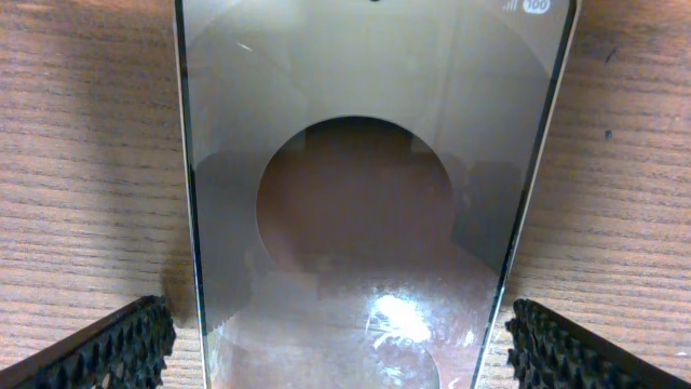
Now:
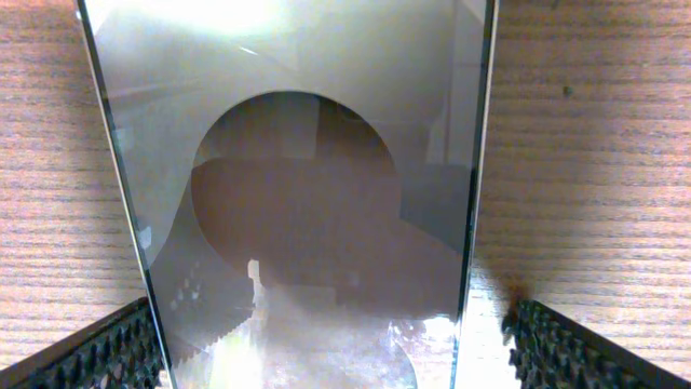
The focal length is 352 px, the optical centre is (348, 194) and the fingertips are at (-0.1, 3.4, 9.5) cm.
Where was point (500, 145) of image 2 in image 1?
[543, 178]
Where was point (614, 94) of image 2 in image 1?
[648, 141]
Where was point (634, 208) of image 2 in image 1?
[650, 241]
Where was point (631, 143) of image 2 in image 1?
[655, 184]
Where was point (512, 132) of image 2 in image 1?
[555, 167]
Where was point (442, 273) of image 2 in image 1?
[480, 288]
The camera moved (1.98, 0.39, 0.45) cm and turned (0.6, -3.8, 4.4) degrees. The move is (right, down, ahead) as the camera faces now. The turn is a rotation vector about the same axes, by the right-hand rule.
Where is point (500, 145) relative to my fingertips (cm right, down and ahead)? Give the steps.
Match in image 1: (543, 178)
Lens distortion: small
Without the rotation = (543, 178) rotated by (-0.6, 3.8, -4.4) degrees = (573, 165)
Shift in x = 573 - 500 = 73 px
Pixels from centre = 573 - 348 = 225 px
Depth = (focal length * move right - pixels from centre * move ahead) / shift = (352 * 1.98 - 225 * 0.45) / 73 = (696.96 - 101.25) / 73 = 595.71 / 73 = 8.2 cm
Right of the camera = (x - centre x) * depth / focal length = (500 - 348) * 8.2 / 352 = 3.5 cm
Down from the camera = (y - centre y) * depth / focal length = (145 - 194) * 8.2 / 352 = -1.1 cm
Offset = (right, down, depth) - fingertips = (3.5, -1.1, 8.2) - (-0.1, 3.4, 9.5) = (3.6, -4.5, -1.3) cm
Between the fingers? no
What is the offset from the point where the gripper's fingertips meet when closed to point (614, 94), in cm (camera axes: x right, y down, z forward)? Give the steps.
Match in image 1: (648, 141)
Lens distortion: small
Without the rotation = (648, 141) rotated by (-0.6, 3.8, -4.4) degrees = (685, 116)
Shift in x = 685 - 614 = 71 px
Pixels from centre = 685 - 348 = 337 px
Depth = (focal length * move right - pixels from centre * move ahead) / shift = (352 * 1.98 - 337 * 0.45) / 71 = (696.96 - 151.65) / 71 = 545.31 / 71 = 7.7 cm
Right of the camera = (x - centre x) * depth / focal length = (614 - 348) * 7.7 / 352 = 5.8 cm
Down from the camera = (y - centre y) * depth / focal length = (94 - 194) * 7.7 / 352 = -2.2 cm
Offset = (right, down, depth) - fingertips = (5.8, -2.2, 7.7) - (-0.1, 3.4, 9.5) = (5.9, -5.6, -1.8) cm
Between the fingers? no
